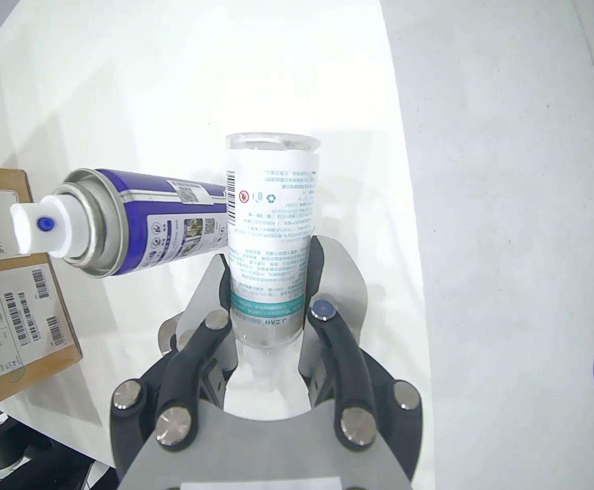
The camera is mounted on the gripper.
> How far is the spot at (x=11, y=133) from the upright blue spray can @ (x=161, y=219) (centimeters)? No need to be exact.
34
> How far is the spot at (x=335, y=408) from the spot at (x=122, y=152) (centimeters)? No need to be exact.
24
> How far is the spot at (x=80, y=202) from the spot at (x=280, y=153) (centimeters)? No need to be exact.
7
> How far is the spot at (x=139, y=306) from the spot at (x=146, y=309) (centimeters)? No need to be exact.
1
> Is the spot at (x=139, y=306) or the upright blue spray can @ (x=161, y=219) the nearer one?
upright blue spray can @ (x=161, y=219)
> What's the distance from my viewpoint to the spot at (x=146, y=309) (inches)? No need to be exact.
9
